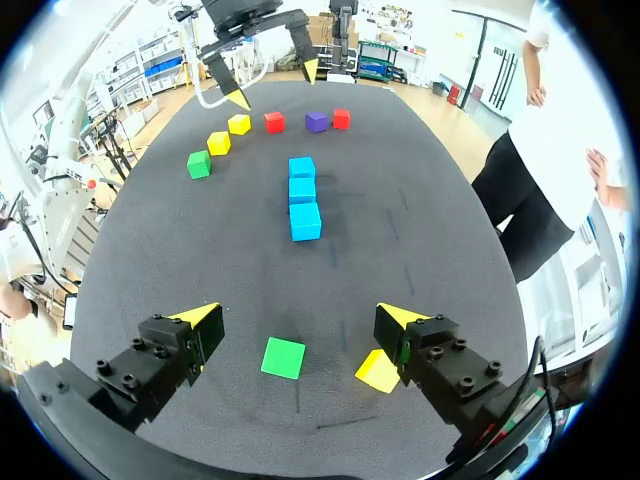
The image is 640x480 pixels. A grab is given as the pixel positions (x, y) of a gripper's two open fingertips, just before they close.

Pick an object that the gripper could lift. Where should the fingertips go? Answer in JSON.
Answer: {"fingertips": [[281, 228], [327, 224]]}

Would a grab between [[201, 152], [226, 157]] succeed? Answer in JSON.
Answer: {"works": false, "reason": "slips"}

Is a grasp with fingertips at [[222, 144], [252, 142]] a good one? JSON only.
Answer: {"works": false, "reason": "finger_hits_object"}

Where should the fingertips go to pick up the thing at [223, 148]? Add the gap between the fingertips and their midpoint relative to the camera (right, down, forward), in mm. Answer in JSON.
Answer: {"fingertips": [[206, 148], [234, 146]], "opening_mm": 55, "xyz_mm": [-151, -150, 324]}

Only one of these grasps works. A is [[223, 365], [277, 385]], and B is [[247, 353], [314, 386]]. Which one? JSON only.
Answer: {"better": "B", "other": "slips"}

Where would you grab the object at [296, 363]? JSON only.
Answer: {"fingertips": [[257, 350], [314, 364]]}

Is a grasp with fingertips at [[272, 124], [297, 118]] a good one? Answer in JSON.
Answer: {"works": false, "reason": "finger_hits_object"}

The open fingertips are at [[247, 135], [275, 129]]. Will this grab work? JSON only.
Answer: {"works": false, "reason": "finger_hits_object"}

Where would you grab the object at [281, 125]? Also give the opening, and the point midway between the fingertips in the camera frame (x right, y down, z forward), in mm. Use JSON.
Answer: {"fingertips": [[260, 128], [287, 123]], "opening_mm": 53, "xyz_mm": [-62, -206, 362]}

